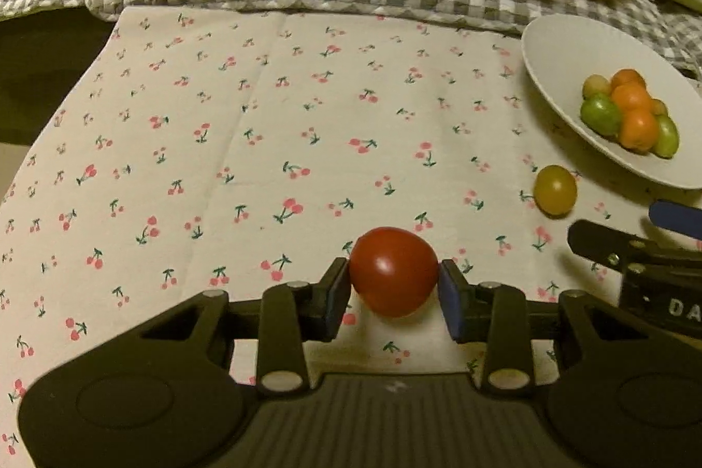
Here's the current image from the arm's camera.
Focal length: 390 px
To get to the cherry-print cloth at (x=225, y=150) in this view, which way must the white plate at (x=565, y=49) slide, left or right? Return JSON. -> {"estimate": "left"}
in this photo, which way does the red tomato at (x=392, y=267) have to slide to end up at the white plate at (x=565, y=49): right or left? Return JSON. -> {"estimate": "right"}
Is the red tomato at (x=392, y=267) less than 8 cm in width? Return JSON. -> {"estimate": true}
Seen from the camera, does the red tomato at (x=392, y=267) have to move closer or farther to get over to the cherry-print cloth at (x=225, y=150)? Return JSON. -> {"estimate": "farther"}
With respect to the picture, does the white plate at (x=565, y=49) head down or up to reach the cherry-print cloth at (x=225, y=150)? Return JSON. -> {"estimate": "down"}
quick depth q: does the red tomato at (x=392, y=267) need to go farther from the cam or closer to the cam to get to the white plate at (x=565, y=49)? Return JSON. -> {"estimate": "farther"}
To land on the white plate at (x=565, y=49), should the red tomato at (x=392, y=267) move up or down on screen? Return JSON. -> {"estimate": "up"}
